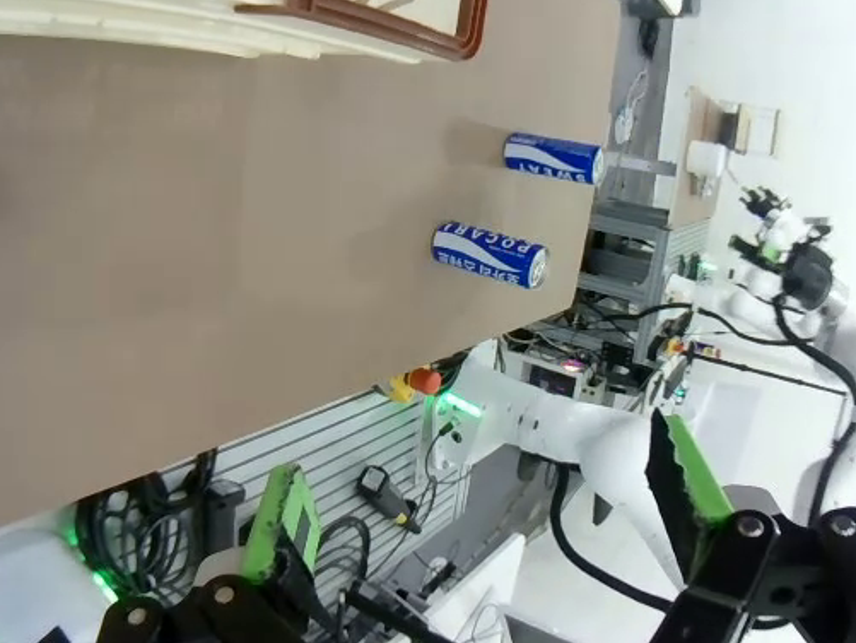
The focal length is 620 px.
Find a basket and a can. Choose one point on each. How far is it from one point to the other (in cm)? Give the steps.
Basket: pixel (226, 0), depth ≈ 21.5 cm
Can: pixel (503, 257), depth ≈ 67.6 cm
Offset across the image ≈ 16.9 cm
Depth offset = 67.6 − 21.5 = 46.1 cm
Straight-line distance = √(offset across the image² + depth offset²) = √(16.9² + 46.1²) = 49.1 cm
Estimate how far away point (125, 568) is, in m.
0.561
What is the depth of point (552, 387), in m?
3.190
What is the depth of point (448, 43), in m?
0.314
